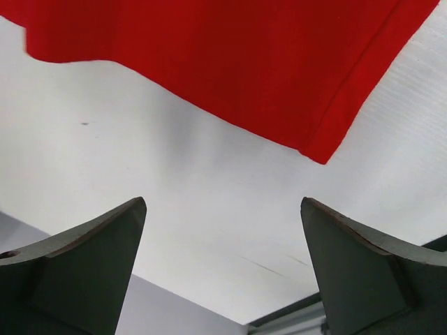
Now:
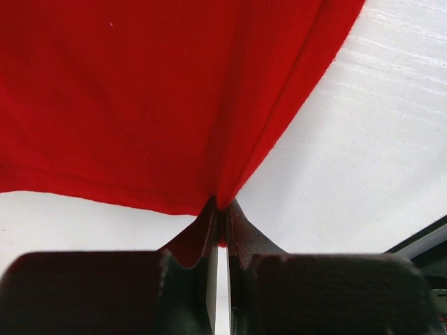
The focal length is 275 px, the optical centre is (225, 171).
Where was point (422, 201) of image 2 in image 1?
out of view
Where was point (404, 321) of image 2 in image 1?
on the gripper
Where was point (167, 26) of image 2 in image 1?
out of view
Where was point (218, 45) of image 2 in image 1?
out of view
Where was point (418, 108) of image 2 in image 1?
out of view
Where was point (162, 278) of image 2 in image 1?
on the gripper
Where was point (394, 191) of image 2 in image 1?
out of view
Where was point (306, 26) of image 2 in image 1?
out of view
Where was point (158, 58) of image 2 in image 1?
out of view
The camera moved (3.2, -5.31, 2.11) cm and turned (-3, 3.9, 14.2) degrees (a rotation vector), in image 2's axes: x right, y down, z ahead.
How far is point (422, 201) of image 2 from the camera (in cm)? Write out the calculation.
Match in image 1: out of view, so can't triangulate
Depth ≈ 13.5 cm
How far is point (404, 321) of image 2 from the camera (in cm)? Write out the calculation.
Match in image 1: it moves with the camera, so can't triangulate
Depth ≈ 2.9 cm
